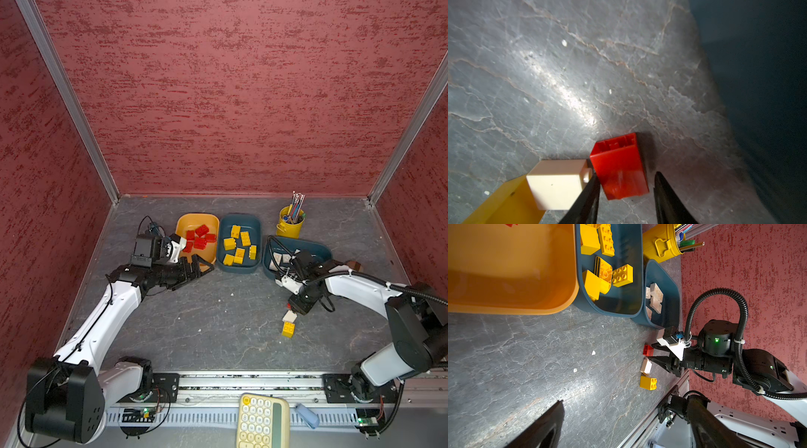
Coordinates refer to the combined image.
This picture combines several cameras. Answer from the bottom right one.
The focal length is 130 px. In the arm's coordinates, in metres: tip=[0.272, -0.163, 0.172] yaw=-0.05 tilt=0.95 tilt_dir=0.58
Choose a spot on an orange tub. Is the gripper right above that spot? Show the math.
Orange tub: pixel (506, 272)
Going straight down, the gripper lands at: (548, 372)
Gap right in the picture ≈ -0.053 m
Gap up in the picture ≈ 0.130 m
Picture right, in the arm's axes = (cos(yaw), sin(yaw)) = (cos(-0.05), sin(-0.05)) = (0.999, -0.050)
Picture up, in the arm's axes = (-sin(yaw), cos(yaw)) = (0.050, 0.999)
Move = gap right · picture right + gap up · picture up = -0.053 · (0.999, -0.050) + 0.130 · (0.050, 0.999) = (-0.046, 0.133) m
Target = tip + move = (0.272, -0.163) + (-0.046, 0.133) = (0.226, -0.030) m
Length of the move = √((-0.046)² + 0.133²) = 0.141 m
Lined up (within 0.02 m)? 0.141 ≥ 0.02, so no
